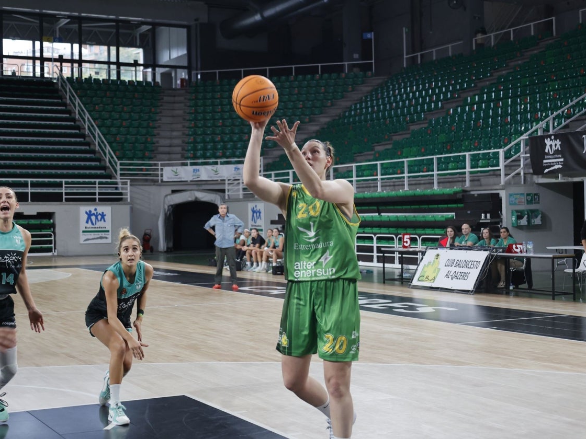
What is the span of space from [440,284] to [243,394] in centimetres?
890

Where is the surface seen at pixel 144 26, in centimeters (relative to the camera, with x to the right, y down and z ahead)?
(-742, -967, 3720)

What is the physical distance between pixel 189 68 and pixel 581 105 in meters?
22.2

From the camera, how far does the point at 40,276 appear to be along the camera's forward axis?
61.4ft

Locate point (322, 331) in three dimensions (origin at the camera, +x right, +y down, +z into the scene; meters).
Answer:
(0.16, 0.60, 3.98)

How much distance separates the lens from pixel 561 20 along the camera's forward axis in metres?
29.2

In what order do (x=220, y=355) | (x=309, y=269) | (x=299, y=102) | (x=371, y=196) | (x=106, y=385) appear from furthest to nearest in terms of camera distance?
1. (x=299, y=102)
2. (x=371, y=196)
3. (x=220, y=355)
4. (x=106, y=385)
5. (x=309, y=269)

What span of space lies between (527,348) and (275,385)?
10.6ft

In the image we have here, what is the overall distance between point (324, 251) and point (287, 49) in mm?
35058

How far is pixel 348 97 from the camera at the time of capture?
33.4 m

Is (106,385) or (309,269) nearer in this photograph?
(309,269)

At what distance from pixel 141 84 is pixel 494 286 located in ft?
81.2

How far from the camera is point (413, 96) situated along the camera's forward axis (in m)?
28.9

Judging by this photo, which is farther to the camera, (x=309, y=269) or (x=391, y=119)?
(x=391, y=119)

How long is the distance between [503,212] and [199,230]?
58.2 ft

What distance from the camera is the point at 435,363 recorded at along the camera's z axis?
7495 mm

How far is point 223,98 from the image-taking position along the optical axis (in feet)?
112

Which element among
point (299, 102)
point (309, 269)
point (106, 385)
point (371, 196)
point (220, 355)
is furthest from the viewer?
point (299, 102)

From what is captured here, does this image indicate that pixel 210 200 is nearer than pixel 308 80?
Yes

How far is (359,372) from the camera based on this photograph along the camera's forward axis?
280 inches

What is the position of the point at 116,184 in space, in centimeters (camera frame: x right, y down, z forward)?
(-688, -138, 2903)

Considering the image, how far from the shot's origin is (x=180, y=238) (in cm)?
3225

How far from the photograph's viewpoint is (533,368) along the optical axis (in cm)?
717
